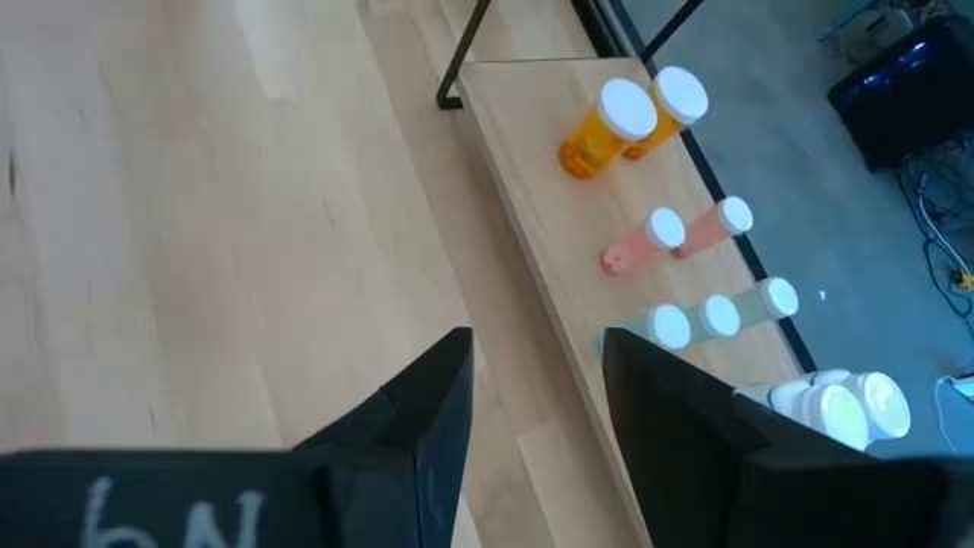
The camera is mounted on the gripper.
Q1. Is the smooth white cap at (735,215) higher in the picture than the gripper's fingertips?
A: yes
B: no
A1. A

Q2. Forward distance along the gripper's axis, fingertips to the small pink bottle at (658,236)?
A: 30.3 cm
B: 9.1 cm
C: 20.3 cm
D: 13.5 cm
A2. C

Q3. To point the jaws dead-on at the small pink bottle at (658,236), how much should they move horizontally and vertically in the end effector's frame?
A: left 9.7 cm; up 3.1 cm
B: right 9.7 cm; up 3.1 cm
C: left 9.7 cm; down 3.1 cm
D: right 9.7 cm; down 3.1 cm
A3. D

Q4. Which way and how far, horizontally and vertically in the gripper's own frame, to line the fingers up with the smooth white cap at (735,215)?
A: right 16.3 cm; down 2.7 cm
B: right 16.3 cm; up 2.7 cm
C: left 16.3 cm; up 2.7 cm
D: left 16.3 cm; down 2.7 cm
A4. A

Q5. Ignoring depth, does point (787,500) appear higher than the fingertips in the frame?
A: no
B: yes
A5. A

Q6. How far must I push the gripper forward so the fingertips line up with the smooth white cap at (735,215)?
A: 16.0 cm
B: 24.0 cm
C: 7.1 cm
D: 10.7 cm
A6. B

